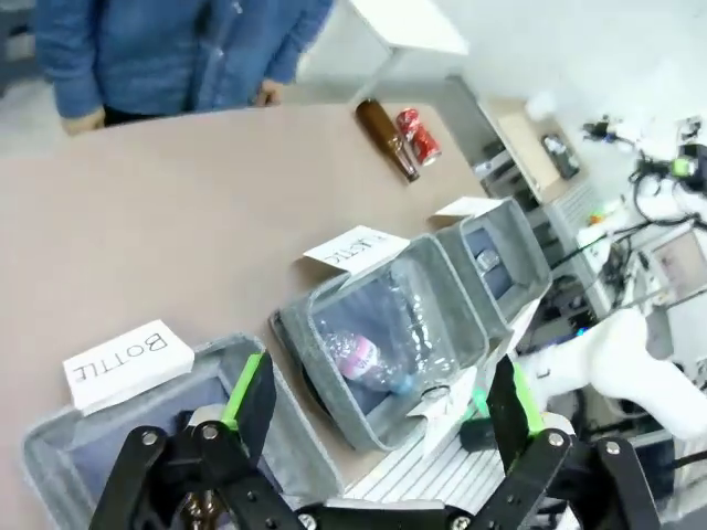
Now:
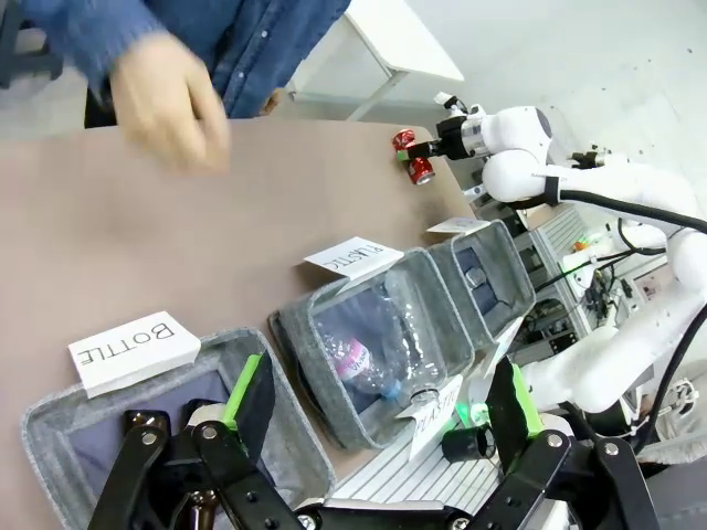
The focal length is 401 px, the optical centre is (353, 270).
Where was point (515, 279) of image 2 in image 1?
[530, 260]
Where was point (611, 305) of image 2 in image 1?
[629, 278]
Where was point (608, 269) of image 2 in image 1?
[624, 242]
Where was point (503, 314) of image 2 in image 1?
[518, 296]
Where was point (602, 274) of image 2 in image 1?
[619, 247]
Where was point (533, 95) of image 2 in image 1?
[538, 64]
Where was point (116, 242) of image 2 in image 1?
[106, 251]
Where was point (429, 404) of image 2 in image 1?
[440, 401]
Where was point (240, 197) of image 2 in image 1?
[234, 192]
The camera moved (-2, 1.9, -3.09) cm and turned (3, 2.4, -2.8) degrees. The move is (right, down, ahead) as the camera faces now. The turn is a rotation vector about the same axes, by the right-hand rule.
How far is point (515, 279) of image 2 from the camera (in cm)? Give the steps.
Match in image 1: (530, 260)
Lens distortion: too large to triangulate
Depth by eye ≈ 92.1 cm
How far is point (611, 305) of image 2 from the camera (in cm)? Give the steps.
Match in image 1: (629, 278)
Lens distortion: too large to triangulate
Depth by eye ≈ 204.0 cm
